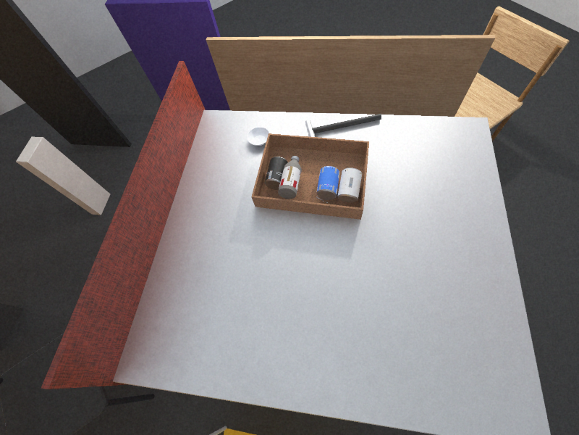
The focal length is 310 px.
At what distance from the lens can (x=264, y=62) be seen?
152.8 cm

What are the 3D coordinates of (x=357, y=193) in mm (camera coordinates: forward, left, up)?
(1104, -245, 87)

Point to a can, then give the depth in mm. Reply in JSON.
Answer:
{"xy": [328, 183], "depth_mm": 1114}

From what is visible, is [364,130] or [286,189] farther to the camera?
[364,130]

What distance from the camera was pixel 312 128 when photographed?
1.303 m

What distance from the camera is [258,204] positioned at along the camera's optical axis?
116.1 cm

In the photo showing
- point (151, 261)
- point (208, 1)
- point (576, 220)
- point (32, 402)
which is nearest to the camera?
point (151, 261)

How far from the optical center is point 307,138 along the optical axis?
122.1cm

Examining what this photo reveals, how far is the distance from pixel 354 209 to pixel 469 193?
1.451ft

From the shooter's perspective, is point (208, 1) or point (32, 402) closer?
point (32, 402)

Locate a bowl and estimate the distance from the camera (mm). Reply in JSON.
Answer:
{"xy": [258, 135], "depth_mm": 1341}

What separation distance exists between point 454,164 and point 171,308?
3.811ft

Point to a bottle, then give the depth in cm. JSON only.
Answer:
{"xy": [290, 179], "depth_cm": 110.2}

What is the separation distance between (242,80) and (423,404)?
1.597 metres

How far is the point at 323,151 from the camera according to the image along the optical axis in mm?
1271

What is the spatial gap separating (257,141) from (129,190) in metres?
0.564

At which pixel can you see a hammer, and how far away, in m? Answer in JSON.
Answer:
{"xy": [339, 125], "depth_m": 1.301}

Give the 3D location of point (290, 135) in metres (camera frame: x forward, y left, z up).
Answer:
(1.232, -0.004, 0.325)

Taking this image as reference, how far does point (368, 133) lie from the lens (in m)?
1.297

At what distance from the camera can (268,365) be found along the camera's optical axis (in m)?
0.935

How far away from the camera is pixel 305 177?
1.223 meters
